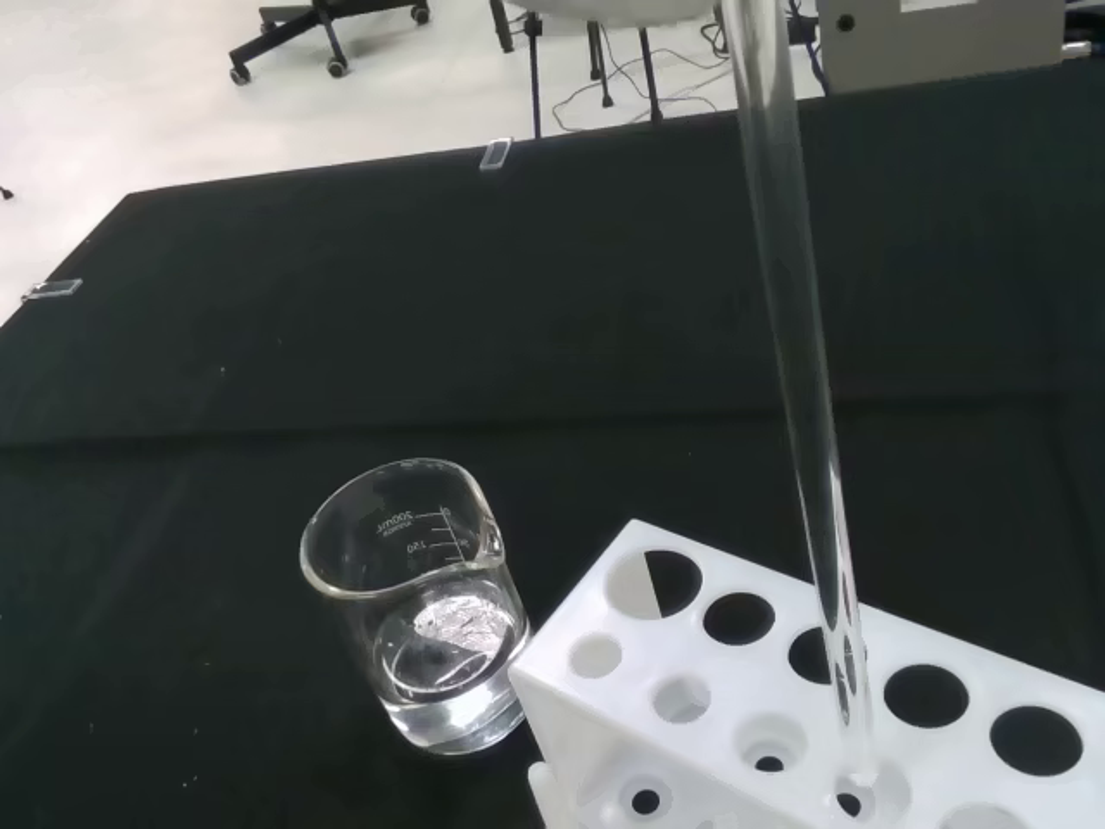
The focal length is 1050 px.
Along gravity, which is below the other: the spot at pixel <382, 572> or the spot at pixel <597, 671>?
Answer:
The spot at pixel <382, 572>
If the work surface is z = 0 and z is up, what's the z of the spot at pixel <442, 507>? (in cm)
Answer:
Approx. 7.5 cm
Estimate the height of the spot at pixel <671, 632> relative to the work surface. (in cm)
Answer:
Approx. 9.0 cm
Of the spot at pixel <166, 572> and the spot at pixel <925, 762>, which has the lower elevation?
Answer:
The spot at pixel <166, 572>
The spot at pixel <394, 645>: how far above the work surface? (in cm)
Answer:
Approx. 6.4 cm
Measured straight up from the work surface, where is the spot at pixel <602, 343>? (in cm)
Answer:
Approx. 0.0 cm
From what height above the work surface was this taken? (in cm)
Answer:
Approx. 34.4 cm
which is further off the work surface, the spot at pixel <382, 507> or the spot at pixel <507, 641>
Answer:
The spot at pixel <382, 507>
